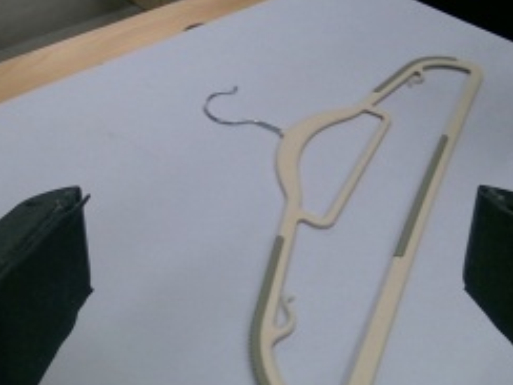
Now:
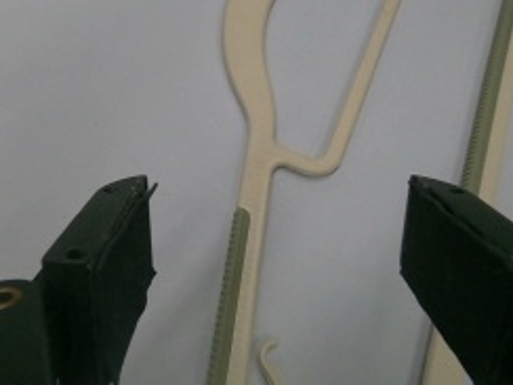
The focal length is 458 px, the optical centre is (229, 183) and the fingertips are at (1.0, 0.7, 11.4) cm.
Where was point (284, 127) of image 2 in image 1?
[306, 202]
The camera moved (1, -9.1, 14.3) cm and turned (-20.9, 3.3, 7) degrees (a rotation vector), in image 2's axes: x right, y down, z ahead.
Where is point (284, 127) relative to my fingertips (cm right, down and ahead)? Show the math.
Match in image 1: (306, 202)
Lens distortion: small
With the camera's turn undone = (306, 202) rotated by (20.9, -3.3, -7) degrees = (274, 22)
Shift in y = 22 − 127 = -105 px
Pixels from centre = 22 − 183 = -161 px
Depth = (focal length × move down − pixels from centre × move ahead) / shift = (458 × (-9.1) − (-161) × 14.3) / (-105) = (-4167.8 − (-2302.3)) / (-105) = -1865.5 / (-105) = 17.8 cm
Right of the camera = (x − centre x) × depth / focal length = (284 − 229) × 17.8 / 458 = 2.1 cm
Down from the camera = (y − centre y) × depth / focal length = (127 − 183) × 17.8 / 458 = -2.2 cm
From the fingertips = (right, down, depth) − fingertips = (2.1, -2.2, 17.8) − (1.0, 0.7, 11.4) = (1.1, -2.9, 6.4) cm
Would the fingertips close on that exact spot? no
